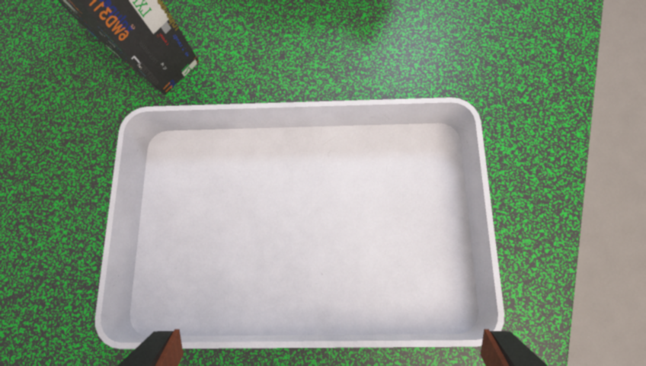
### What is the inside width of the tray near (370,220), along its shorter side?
115mm

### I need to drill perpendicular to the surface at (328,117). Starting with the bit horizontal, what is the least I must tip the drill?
0 deg

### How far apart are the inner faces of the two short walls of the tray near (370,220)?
183mm

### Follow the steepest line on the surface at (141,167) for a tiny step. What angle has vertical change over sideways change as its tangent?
90 deg

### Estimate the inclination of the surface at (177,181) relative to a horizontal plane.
0 deg

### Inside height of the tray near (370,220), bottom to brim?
27mm

